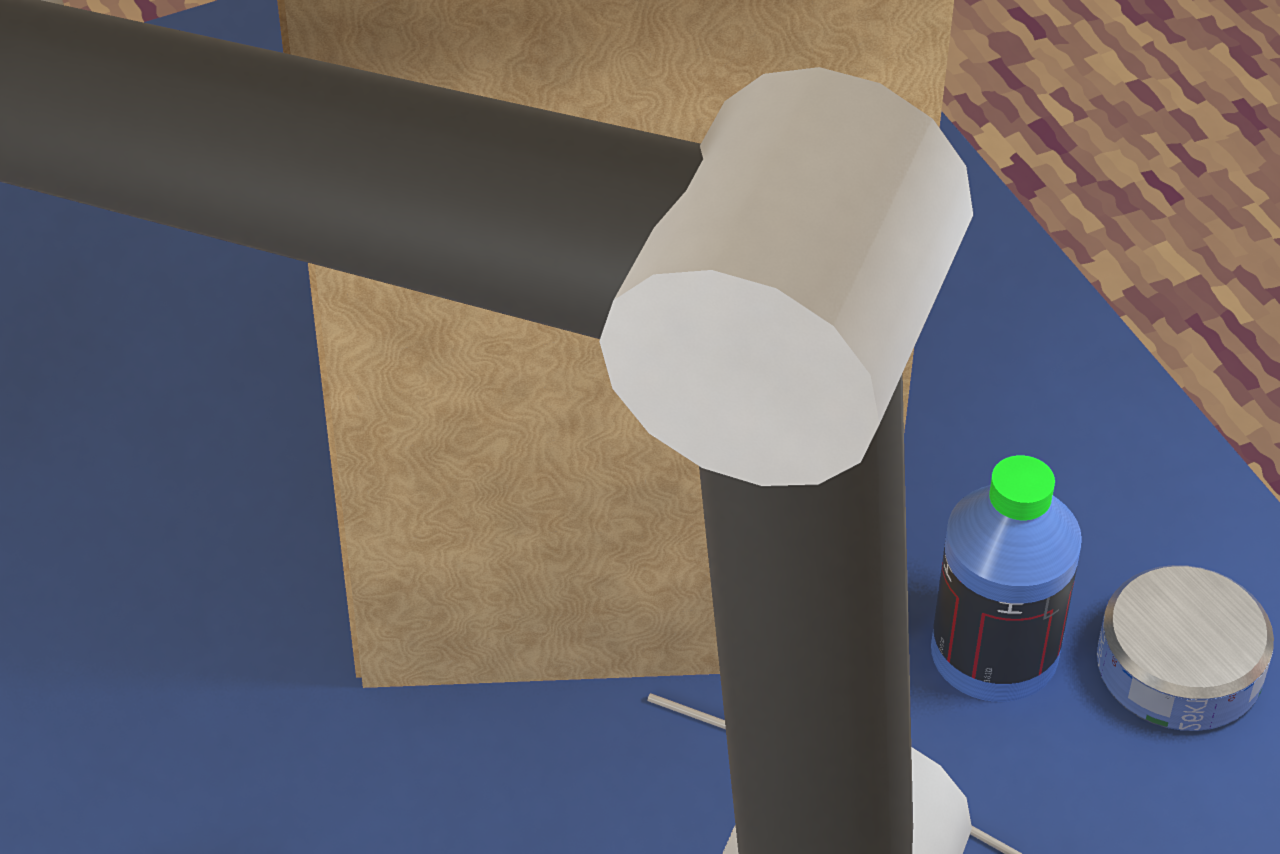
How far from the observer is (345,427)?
1254mm

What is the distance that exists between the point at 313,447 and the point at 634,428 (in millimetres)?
301

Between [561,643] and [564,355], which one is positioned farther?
[561,643]

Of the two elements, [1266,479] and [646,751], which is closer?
[646,751]

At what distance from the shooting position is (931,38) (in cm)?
110.2

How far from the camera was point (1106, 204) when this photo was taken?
2.729 metres

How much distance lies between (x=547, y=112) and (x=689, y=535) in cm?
41.7

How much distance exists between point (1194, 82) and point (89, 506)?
1673mm

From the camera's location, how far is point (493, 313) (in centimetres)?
120.5

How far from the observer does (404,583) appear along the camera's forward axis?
1.340 meters

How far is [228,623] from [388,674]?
95 millimetres

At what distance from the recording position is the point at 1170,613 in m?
1.391

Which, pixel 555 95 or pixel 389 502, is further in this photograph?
pixel 389 502

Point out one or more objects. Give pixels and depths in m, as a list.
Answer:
- can [1184, 647]: 1.377 m

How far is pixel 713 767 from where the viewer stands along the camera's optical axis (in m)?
1.369

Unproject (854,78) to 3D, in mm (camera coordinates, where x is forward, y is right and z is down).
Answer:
(899, 70, -114)

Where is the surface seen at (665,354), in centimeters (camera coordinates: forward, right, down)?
(87.5, 0.8, -2.3)

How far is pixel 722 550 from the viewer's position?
969 millimetres
